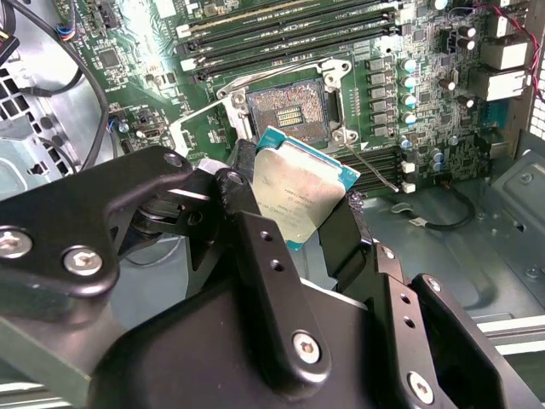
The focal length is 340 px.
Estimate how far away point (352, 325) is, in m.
0.083
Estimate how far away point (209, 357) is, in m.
0.060
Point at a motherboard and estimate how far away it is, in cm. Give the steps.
Pixel: (385, 78)
Edge pixels: (107, 97), (510, 97)
Size in the image = 510 - 107 = 403 px
Physical size ≈ 29.6 cm
Depth = focal length · physical size / size in the image = 340 · 29.6 / 403 = 25.0 cm
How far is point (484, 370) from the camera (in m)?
0.084
